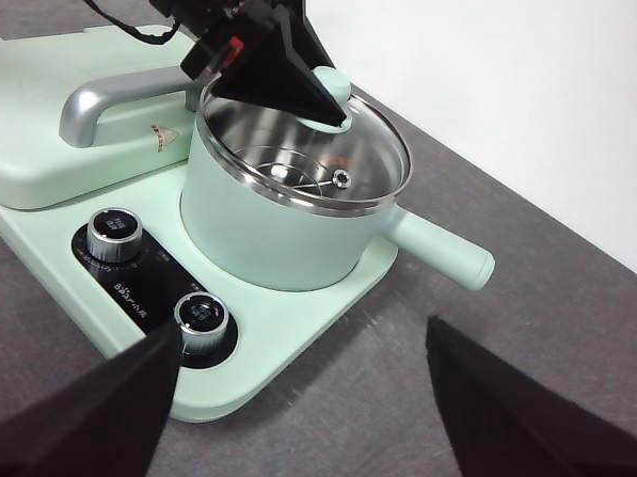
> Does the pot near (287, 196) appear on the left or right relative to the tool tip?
left
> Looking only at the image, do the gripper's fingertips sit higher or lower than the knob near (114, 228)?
lower
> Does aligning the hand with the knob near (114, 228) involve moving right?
no
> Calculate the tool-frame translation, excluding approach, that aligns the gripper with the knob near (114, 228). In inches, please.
left by 4.9 in; down by 1.8 in
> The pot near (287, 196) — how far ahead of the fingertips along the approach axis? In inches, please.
6.7 in
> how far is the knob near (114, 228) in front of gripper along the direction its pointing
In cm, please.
18.6 cm
